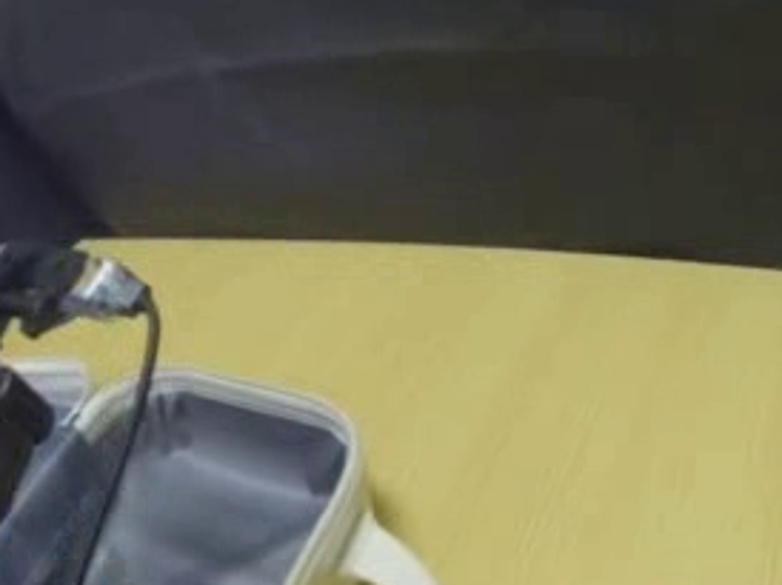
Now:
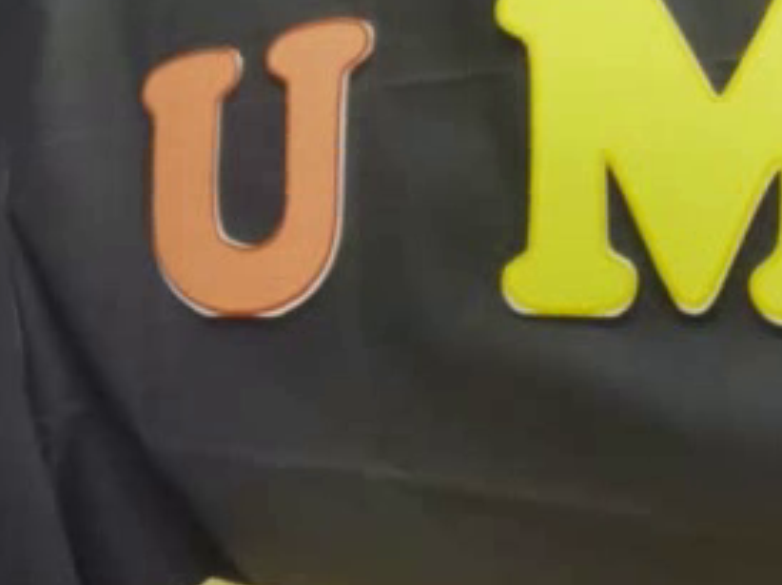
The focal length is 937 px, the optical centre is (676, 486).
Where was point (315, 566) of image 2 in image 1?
[167, 198]
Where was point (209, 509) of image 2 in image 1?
[74, 165]
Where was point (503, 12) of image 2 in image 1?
out of view
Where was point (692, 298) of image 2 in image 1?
out of view
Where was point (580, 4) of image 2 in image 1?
out of view
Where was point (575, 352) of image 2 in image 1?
out of view
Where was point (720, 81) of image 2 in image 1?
out of view
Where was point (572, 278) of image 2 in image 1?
out of view
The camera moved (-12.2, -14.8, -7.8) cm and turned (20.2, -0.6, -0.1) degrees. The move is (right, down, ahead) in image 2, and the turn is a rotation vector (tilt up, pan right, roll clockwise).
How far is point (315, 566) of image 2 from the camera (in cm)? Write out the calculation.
Same point in image 1: (167, 198)
Lens distortion: too large to triangulate
Estimated depth ≈ 93.4 cm
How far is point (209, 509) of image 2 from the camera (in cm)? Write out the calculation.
Same point in image 1: (74, 165)
Lens distortion: too large to triangulate
Estimated depth ≈ 95.0 cm
